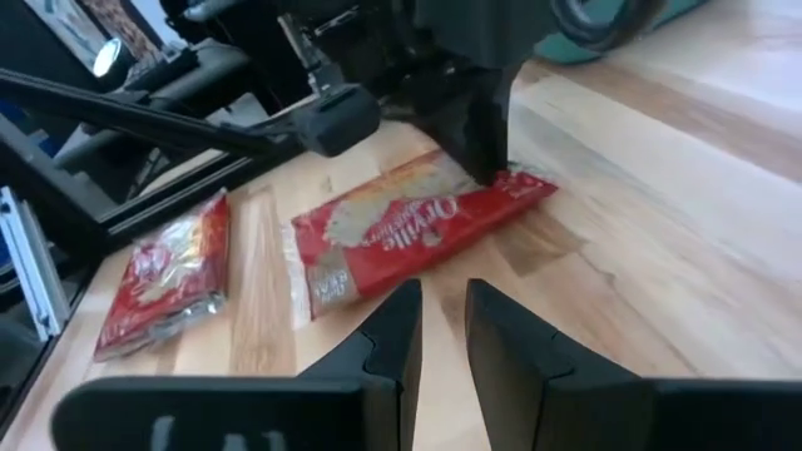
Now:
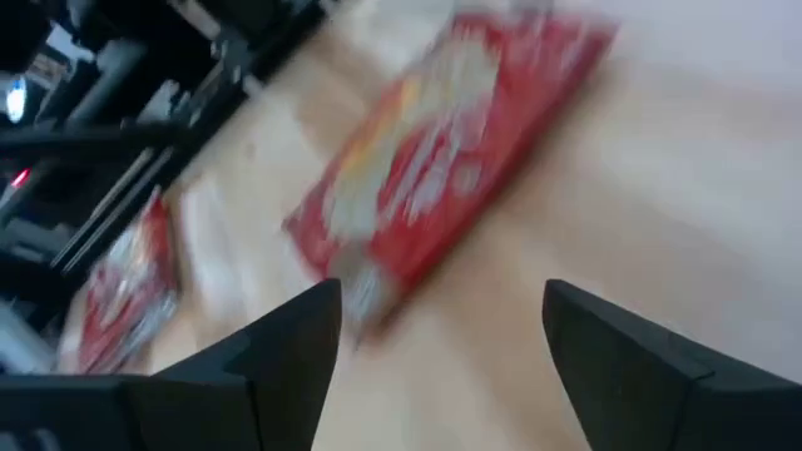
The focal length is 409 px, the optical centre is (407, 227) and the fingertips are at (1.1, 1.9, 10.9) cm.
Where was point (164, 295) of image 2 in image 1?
[213, 293]
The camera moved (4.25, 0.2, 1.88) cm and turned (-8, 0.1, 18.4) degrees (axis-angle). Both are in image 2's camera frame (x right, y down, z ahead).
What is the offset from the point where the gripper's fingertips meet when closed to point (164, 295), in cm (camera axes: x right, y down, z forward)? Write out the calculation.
In image 1: (213, 293)
Lens distortion: small
Corrected for the turn = (213, 293) rotated by (8, -0.1, -18.4) degrees = (238, 293)
Shift in x = 238 - 164 = 74 px
Pixels from centre = 238 - 407 = -169 px
Depth = (focal length * move right - pixels from centre * move ahead) / shift = (409 * 4.25 - (-169) * 1.88) / 74 = (1738.25 - (-317.72)) / 74 = 2055.97 / 74 = 27.8 cm
Right of the camera ≈ -16.7 cm
Down from the camera ≈ 4.6 cm
From the fingertips = (right, down, depth) - fingertips = (-16.7, 4.6, 27.8) - (1.1, 1.9, 10.9) = (-17.8, 2.7, 16.9) cm
Is that point where the fingertips would close? no
